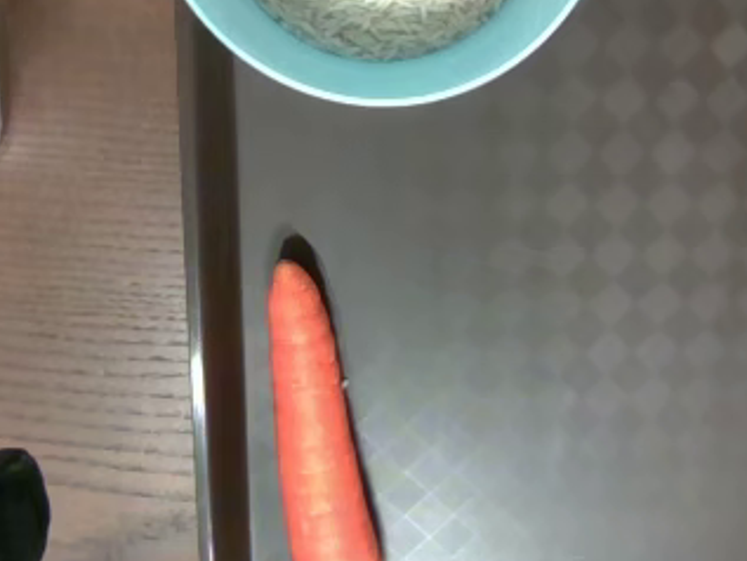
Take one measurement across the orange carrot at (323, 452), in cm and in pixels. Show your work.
True span: about 2.4 cm
Edges: (279, 462), (353, 447)
Span in pixels = sqrt((353 - 279)^2 + (462 - 447)^2) = 76 px
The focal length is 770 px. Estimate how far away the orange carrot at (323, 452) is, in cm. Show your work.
Depth = focal length * true span / span in pixels = 770 * 2.4 / 76 = 24.3 cm
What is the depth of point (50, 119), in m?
0.243
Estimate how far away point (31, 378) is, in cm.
25.9
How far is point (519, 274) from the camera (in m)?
0.262
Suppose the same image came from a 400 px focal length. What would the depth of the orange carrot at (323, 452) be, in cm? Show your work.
Depth = focal length * true span / span in pixels = 400 * 2.4 / 76 = 12.6 cm
